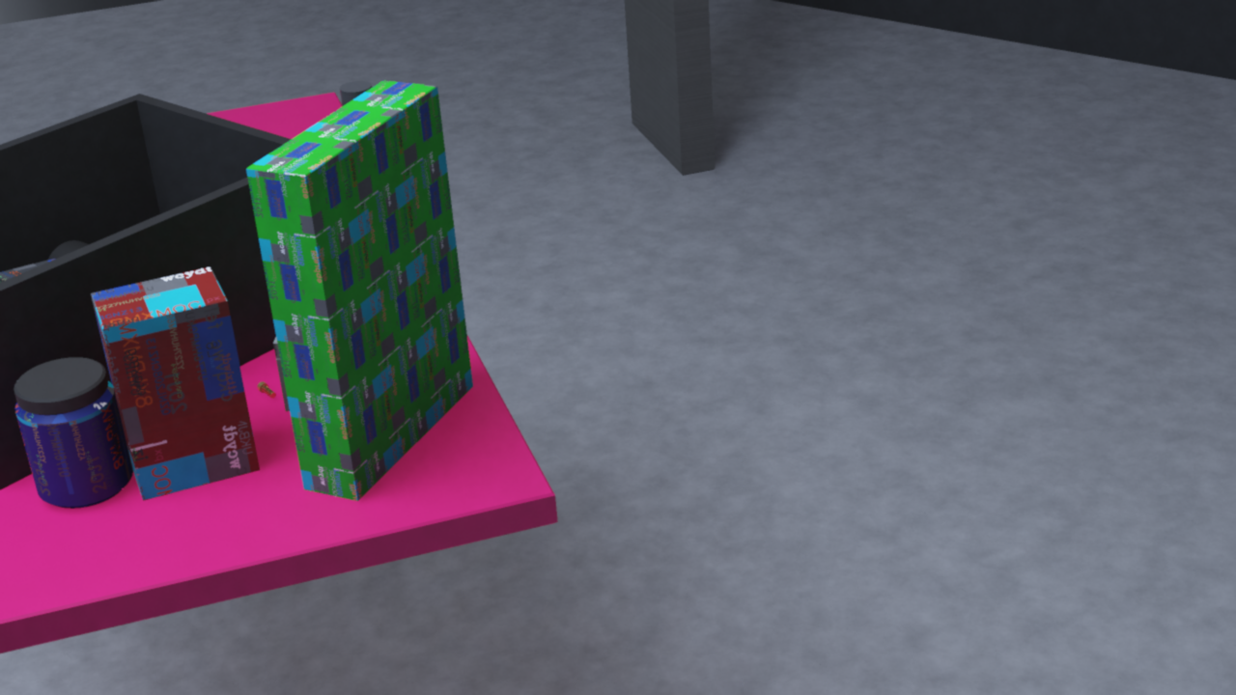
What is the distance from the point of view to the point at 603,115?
15.214ft

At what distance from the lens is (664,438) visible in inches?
124.11

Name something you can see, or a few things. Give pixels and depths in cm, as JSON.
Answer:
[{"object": "jar", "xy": [72, 432], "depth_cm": 137.5}]

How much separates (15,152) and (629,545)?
1420 millimetres

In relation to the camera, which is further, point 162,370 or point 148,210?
point 148,210

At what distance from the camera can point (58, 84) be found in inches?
203.00

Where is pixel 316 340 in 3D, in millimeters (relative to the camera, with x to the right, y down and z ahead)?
(-235, -6, 1331)

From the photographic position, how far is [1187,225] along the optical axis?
12.488ft

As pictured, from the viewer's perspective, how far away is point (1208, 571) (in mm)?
2698

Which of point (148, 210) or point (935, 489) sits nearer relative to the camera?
point (148, 210)

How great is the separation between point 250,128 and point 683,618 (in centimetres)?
126.8

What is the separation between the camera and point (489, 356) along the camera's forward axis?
347.4cm

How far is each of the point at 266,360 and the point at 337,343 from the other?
31.1 centimetres

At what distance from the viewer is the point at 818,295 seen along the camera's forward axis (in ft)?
11.872

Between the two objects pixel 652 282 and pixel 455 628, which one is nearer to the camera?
pixel 455 628

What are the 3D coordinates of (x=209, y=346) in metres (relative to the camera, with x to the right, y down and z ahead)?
(-0.330, -0.001, 1.380)

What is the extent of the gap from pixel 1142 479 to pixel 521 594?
1.085 m

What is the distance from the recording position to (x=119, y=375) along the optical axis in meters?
1.361
